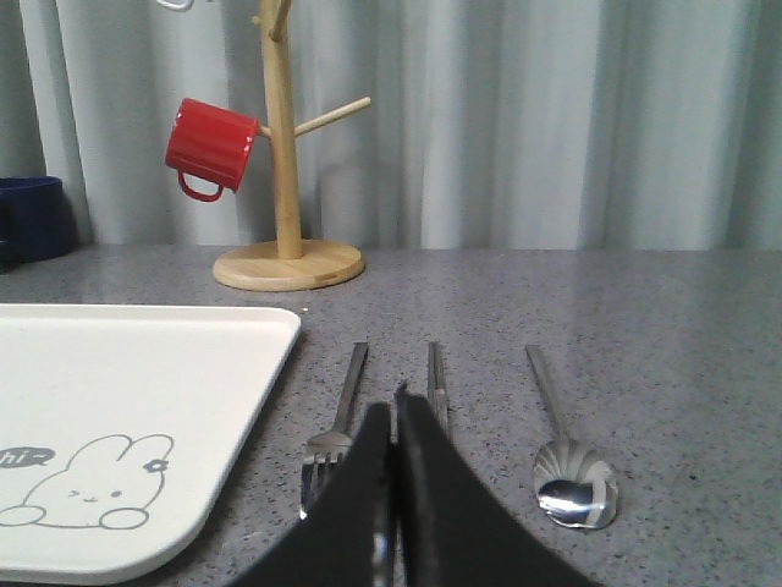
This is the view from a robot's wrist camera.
Is the white plate @ (131,404) left or right of the gripper, and by how much?
(A) left: 6.1 inches
(B) right: 6.1 inches
A
Compute the distance along the gripper's forward axis from the finger tips to the white plate @ (131,404).
(A) 8.2 inches
(B) 3.5 inches
(C) 5.4 inches
(D) 12.5 inches
A
